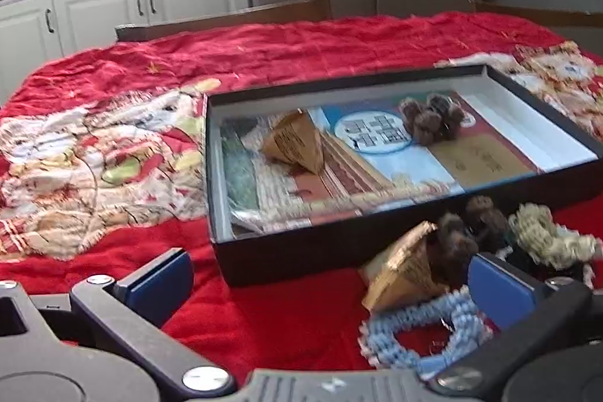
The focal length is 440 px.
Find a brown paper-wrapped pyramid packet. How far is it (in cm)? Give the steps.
Pixel: (293, 142)
Opposite edges: (272, 129), (322, 146)
Apparent span = √((322 - 272)² + (146 - 129)²) = 53 px
Physical span ≈ 4.4 cm
Distance = focal length · physical span / apparent span = 440 · 4.4 / 53 = 36.5 cm
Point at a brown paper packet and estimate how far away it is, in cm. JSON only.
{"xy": [397, 277], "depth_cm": 22.5}
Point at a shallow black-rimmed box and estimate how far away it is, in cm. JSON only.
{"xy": [326, 247], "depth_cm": 26.0}
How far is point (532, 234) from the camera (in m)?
0.255
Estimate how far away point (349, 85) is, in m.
0.453
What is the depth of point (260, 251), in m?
0.248
